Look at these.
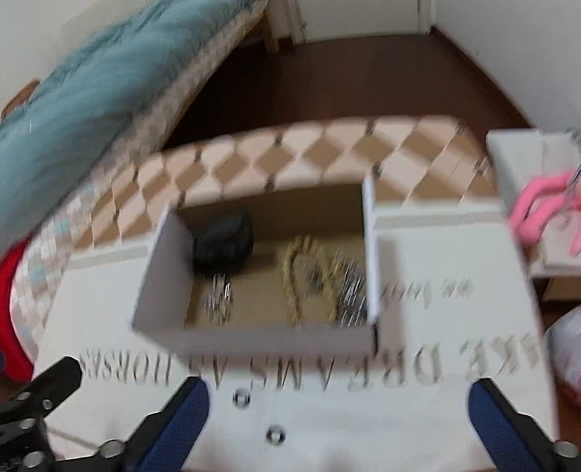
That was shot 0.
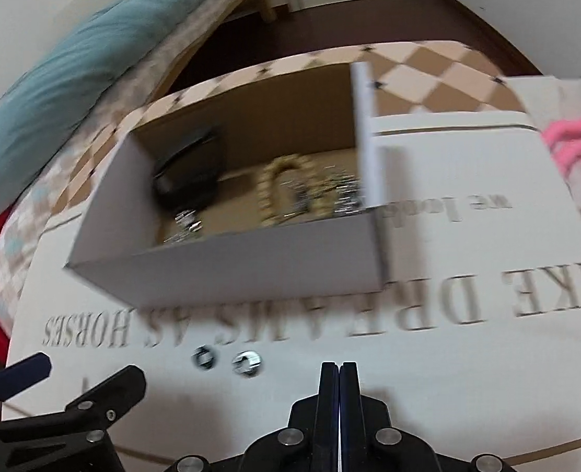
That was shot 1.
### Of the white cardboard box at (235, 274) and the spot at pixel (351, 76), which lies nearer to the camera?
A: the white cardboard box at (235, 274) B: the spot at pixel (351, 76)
A

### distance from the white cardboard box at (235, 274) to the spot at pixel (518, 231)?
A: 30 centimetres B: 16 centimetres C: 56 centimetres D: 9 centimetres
B

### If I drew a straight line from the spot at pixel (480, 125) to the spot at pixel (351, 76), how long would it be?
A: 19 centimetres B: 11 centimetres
B

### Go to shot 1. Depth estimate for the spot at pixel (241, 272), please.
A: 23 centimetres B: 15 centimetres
B

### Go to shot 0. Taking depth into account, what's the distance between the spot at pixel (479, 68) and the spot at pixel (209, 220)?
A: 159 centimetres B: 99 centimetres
A

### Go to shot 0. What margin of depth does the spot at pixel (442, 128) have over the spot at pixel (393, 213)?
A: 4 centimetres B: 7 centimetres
B

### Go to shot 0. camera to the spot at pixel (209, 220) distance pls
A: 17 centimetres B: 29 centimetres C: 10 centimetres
B

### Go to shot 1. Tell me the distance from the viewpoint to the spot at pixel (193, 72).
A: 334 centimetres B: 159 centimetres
B

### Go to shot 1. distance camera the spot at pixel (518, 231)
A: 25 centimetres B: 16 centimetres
B

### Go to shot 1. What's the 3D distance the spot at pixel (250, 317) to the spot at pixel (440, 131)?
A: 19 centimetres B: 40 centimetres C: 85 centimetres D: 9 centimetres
A

